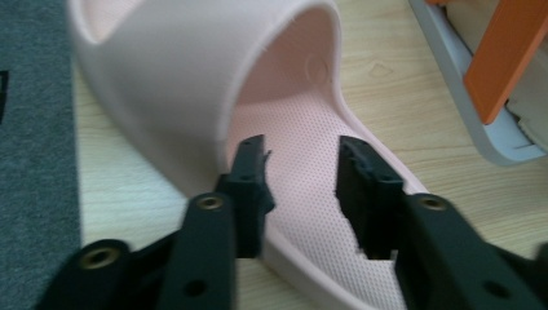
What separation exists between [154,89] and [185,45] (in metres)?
0.024

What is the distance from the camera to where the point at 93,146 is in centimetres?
14.8

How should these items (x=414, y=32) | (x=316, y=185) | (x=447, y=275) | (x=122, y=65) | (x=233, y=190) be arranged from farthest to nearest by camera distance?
(x=414, y=32)
(x=316, y=185)
(x=122, y=65)
(x=233, y=190)
(x=447, y=275)

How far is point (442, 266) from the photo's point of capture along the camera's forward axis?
0.177 ft

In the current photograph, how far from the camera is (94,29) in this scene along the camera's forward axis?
0.541 feet

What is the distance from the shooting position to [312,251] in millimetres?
143

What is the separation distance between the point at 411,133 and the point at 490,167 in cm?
6.6

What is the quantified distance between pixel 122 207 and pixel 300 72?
12.3 centimetres

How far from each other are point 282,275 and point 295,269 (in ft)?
0.055

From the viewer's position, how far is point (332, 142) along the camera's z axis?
0.560ft

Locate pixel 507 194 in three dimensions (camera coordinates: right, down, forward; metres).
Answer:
(0.168, 0.029, 0.198)

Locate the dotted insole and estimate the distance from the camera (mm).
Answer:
[304, 149], 167 mm

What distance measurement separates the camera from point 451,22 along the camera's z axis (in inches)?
8.85

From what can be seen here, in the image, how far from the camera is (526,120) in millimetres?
200

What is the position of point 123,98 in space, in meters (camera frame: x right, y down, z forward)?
(-0.072, -0.027, 0.134)

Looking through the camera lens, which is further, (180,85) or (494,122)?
(494,122)

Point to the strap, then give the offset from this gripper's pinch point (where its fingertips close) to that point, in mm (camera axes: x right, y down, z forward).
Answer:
(194, 78), offset (-41, -36, -5)

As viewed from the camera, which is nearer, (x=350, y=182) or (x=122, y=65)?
(x=350, y=182)

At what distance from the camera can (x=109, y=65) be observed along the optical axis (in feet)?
0.442
